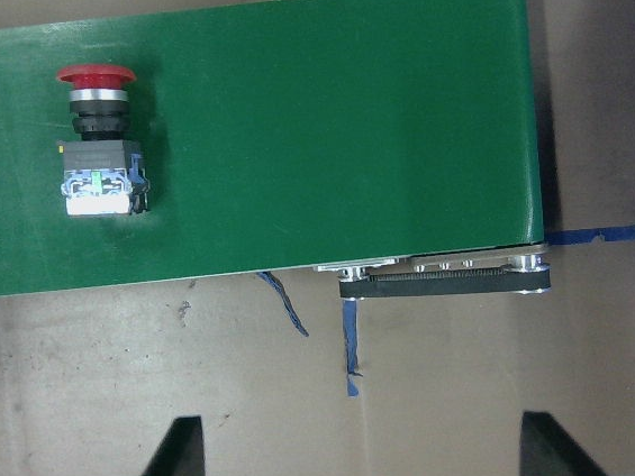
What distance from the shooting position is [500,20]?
0.955ft

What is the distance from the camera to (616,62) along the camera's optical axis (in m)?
0.360

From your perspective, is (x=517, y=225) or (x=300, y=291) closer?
(x=517, y=225)

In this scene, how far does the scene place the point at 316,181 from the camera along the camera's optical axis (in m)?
0.298

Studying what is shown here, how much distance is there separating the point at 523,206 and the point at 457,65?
0.088 m

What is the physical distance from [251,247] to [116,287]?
13.4 centimetres

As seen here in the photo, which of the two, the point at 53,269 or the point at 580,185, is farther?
the point at 580,185

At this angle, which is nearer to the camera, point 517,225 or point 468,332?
point 517,225

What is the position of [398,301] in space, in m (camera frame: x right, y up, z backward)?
(0.058, -0.045, -0.373)

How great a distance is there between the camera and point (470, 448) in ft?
1.244

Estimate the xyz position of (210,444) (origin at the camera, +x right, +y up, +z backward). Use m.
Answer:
(-0.078, -0.151, -0.382)

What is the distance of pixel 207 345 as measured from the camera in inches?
14.87

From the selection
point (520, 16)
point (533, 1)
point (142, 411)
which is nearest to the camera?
point (520, 16)

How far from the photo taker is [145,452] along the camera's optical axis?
383mm

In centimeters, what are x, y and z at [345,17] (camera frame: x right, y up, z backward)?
(1.6, 12.4, -29.2)

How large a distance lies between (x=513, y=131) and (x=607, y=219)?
0.418 ft

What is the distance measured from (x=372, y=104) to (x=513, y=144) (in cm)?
8.3

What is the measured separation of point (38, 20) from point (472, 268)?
1.105ft

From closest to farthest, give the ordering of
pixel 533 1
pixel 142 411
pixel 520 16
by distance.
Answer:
pixel 520 16 < pixel 533 1 < pixel 142 411

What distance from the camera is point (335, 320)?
1.231 ft

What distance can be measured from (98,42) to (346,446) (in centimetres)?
31.2

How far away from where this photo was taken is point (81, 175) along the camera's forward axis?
0.904 ft

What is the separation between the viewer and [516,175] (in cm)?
29.7
